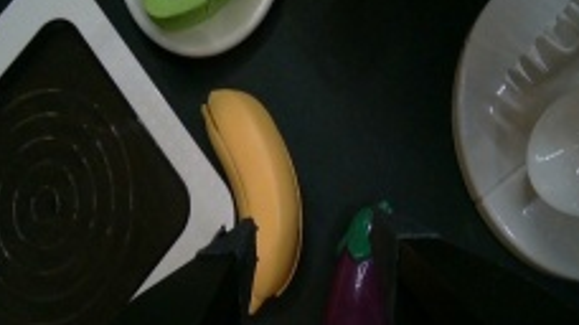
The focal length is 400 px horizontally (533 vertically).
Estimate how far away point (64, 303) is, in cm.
20.0
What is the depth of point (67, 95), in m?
0.210
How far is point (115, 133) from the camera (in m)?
0.206
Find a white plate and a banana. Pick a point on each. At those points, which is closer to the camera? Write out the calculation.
White plate: at (229, 26), depth ≈ 22.9 cm
Banana: at (257, 163), depth ≈ 20.3 cm
Comparison: 20.3 < 22.9
Closer to the camera: banana
